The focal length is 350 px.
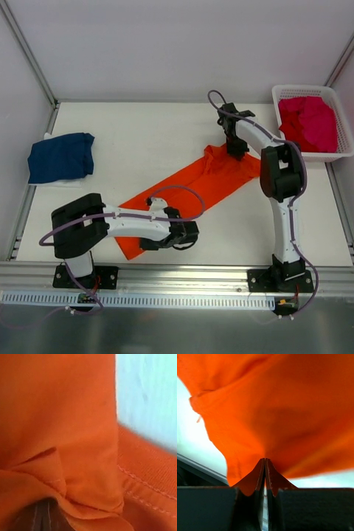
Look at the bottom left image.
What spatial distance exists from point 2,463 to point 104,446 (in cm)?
4.2

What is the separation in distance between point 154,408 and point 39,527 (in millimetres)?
81

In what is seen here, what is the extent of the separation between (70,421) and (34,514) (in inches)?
1.44

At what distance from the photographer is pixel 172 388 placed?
0.158 metres

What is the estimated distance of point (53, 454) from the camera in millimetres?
130

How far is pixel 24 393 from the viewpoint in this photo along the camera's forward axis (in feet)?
0.392

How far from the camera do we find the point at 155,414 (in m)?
0.161

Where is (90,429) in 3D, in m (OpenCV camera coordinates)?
(0.000, -0.005, 0.135)

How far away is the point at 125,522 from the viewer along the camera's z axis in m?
0.168

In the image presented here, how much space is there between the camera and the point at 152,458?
168mm

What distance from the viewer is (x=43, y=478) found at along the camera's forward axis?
0.131 m

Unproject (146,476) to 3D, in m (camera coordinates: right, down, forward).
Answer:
(0.027, 0.016, 0.167)

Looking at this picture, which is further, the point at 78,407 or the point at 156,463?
the point at 156,463

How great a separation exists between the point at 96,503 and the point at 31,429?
49mm

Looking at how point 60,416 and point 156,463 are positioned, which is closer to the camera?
point 60,416

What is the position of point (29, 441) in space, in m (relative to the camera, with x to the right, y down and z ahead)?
(-0.022, 0.000, 0.127)

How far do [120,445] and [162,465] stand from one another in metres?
0.027

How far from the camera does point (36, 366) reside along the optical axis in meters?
0.118

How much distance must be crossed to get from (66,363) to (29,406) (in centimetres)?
2.0

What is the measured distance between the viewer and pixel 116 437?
0.144 meters
